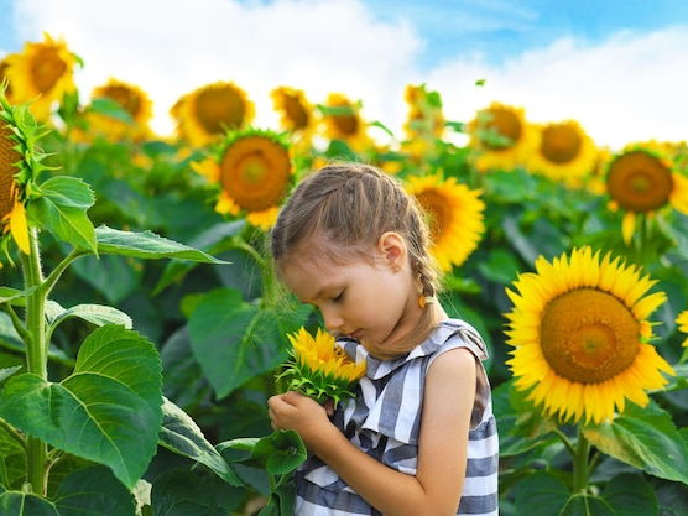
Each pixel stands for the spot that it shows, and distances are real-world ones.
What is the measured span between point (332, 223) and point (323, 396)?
254mm

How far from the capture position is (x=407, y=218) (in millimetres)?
1529

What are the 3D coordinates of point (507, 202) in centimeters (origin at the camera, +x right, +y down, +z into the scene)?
(57, -19, 356)

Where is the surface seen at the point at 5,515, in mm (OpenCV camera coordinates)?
(-413, 314, 1240)

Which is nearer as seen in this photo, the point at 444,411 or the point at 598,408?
the point at 444,411

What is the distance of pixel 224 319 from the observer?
7.13 ft

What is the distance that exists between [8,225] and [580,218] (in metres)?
2.65

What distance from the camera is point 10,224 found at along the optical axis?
1.24 meters

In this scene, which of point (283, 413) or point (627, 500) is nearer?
point (283, 413)

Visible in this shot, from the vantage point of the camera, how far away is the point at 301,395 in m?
1.48

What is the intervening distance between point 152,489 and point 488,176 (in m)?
2.55

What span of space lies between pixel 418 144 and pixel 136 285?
1.47 meters

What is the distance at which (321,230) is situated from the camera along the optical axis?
57.2 inches

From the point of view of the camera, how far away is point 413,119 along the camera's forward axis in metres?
4.62

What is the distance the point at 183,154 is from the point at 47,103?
3.84 feet

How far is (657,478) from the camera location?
2.04 metres

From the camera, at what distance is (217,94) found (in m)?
3.92

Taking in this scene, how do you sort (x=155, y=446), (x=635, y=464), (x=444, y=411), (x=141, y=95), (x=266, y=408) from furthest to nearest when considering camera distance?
(x=141, y=95) → (x=266, y=408) → (x=635, y=464) → (x=444, y=411) → (x=155, y=446)

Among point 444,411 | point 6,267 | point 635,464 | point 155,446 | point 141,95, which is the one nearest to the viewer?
point 155,446

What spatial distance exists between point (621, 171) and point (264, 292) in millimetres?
1457

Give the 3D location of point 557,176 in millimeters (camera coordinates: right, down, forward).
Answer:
(948, -363, 4547)

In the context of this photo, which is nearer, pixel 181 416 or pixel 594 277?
pixel 181 416

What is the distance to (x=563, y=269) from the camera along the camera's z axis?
1873mm
